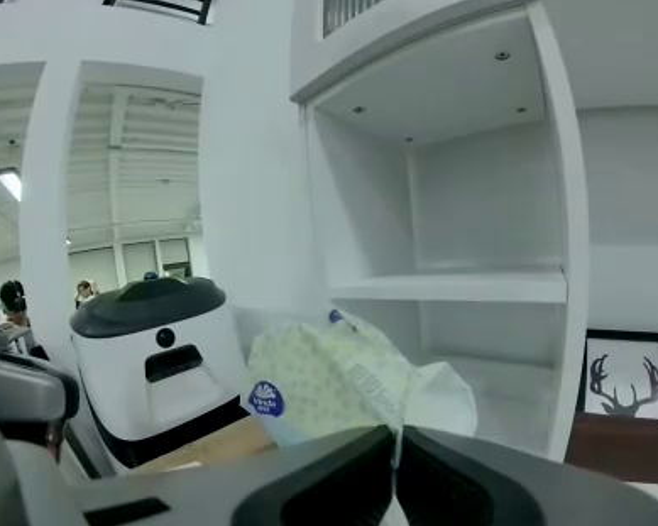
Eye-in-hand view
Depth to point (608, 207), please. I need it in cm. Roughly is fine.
24 cm.

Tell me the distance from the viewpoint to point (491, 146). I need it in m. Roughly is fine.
0.36 m.

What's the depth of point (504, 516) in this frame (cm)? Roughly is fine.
3 cm.

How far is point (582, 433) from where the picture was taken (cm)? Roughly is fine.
15 cm.

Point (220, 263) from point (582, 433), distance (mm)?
1434 mm.

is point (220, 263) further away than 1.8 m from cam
No.

